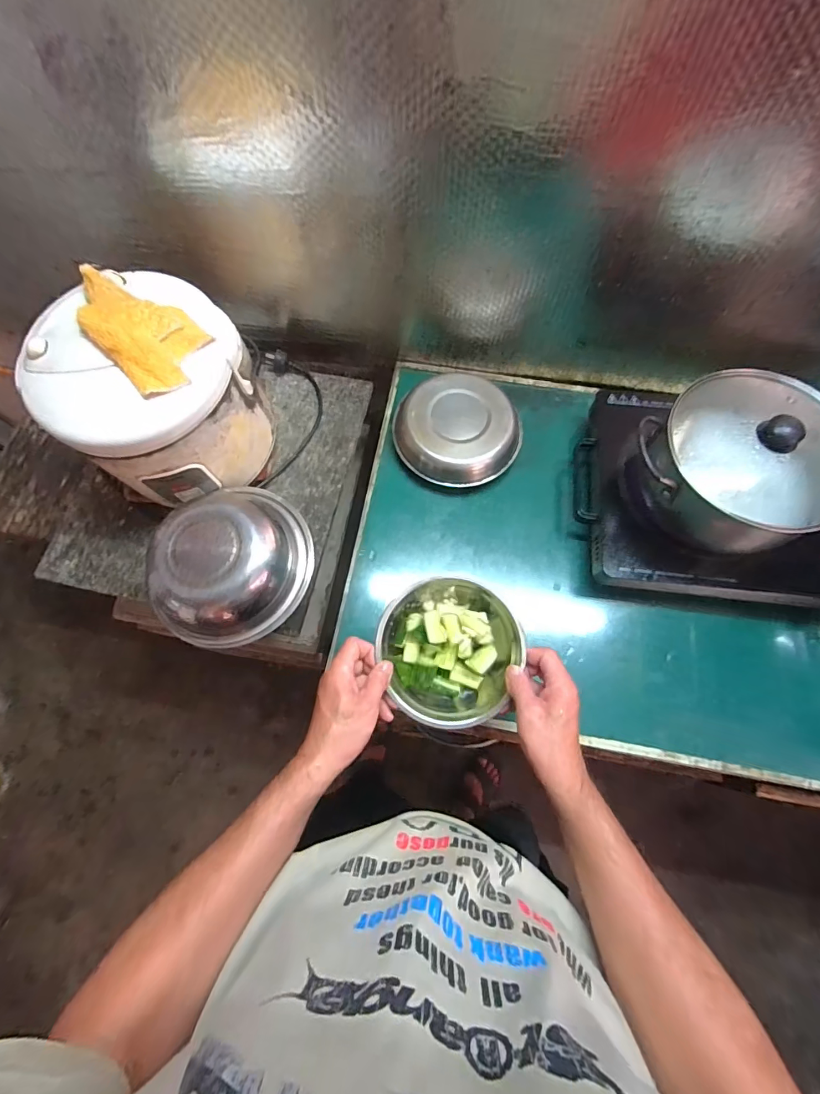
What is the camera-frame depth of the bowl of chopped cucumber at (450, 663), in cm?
50.6
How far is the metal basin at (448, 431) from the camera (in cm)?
69.8
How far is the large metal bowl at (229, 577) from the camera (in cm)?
57.8
